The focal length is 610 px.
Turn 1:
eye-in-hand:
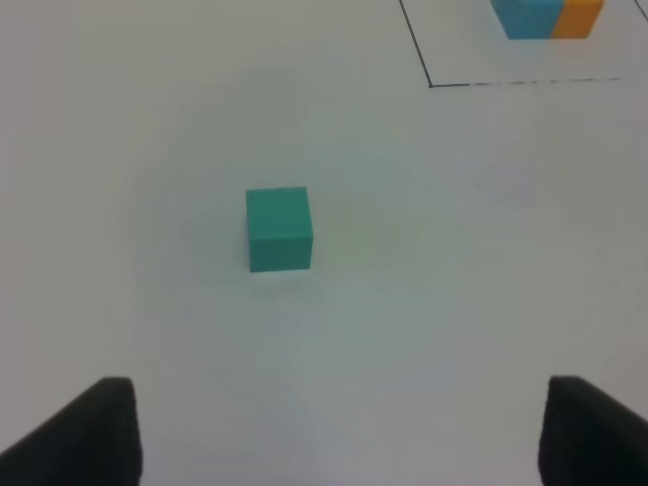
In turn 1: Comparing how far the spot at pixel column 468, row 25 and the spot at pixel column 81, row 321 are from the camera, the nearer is the spot at pixel column 81, row 321.
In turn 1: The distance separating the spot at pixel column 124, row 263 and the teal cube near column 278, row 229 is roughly 104 millimetres.
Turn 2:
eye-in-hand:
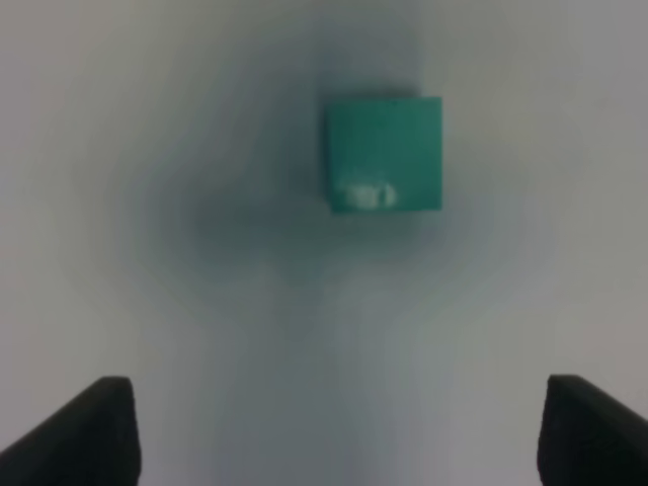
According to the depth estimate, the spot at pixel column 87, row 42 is 243 millimetres from the camera.
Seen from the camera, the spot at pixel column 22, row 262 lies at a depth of 253 millimetres.
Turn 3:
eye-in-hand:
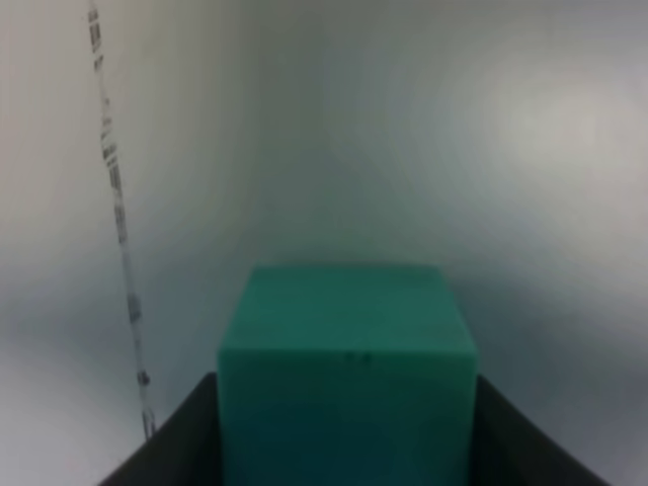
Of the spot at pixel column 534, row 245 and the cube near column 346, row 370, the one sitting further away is the spot at pixel column 534, row 245.
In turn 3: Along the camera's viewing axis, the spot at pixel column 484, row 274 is 134 millimetres out.
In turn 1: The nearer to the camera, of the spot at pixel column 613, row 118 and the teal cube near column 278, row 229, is the teal cube near column 278, row 229.
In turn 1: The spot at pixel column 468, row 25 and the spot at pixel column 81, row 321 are 429 millimetres apart.
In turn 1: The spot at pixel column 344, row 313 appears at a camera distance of 390 millimetres.
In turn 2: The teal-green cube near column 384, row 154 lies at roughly 220 millimetres from the camera.
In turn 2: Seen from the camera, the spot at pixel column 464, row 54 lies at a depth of 249 millimetres.
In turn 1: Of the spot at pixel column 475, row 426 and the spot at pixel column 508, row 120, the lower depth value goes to the spot at pixel column 475, row 426.
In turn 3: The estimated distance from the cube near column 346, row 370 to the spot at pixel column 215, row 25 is 76 millimetres.
